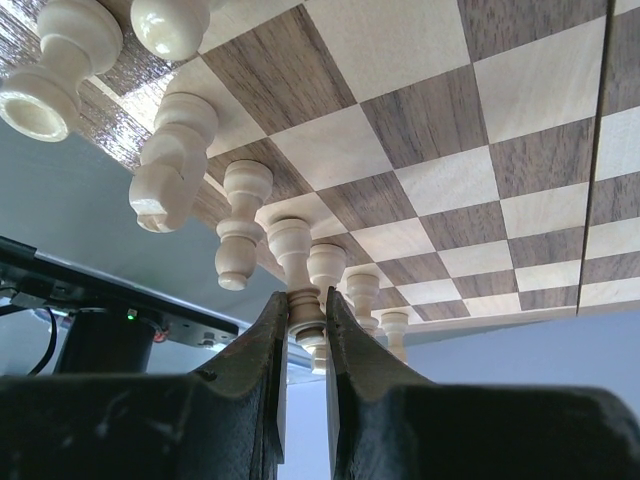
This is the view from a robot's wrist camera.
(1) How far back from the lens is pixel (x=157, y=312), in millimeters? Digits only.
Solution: 316
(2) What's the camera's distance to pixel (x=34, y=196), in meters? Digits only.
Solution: 0.199
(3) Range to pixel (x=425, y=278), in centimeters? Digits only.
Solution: 20.3
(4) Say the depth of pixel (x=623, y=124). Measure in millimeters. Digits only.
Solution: 108
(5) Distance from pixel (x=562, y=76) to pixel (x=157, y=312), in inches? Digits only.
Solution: 12.1
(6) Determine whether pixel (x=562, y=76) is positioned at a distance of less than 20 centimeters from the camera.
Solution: Yes.
